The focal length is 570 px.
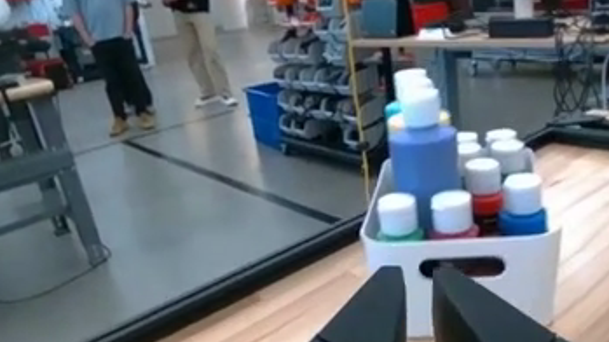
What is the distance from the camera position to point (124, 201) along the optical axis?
3489mm

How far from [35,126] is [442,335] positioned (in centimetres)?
275.7

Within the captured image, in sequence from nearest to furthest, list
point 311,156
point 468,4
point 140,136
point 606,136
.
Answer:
point 606,136 → point 468,4 → point 311,156 → point 140,136

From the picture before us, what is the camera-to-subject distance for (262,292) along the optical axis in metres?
0.502

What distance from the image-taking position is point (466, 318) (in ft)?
0.257

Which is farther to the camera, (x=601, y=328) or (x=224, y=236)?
(x=224, y=236)

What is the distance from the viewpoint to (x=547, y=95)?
4.000 m

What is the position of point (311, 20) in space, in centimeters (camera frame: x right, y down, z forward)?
(5.1, -87.7, 336.0)

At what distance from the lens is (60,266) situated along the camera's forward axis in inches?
108.07

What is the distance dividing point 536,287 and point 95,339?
330 mm

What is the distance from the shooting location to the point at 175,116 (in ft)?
17.508

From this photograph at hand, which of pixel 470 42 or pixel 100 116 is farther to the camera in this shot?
pixel 100 116

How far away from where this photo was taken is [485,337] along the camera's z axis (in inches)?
2.82

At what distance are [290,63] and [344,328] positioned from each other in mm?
3645

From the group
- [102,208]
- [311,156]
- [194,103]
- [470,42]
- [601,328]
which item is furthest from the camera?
[194,103]

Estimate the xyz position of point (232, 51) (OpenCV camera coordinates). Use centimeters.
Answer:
(-67.6, -115.6, 567.4)

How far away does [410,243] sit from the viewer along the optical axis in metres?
0.370

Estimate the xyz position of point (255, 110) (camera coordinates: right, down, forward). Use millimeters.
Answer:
(-340, -431, 4194)

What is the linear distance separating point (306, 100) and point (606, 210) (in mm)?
3138

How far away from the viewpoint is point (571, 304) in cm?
40.2

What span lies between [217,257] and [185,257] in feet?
0.512

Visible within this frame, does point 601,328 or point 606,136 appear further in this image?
point 606,136

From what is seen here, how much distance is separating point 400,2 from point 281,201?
3.942 ft
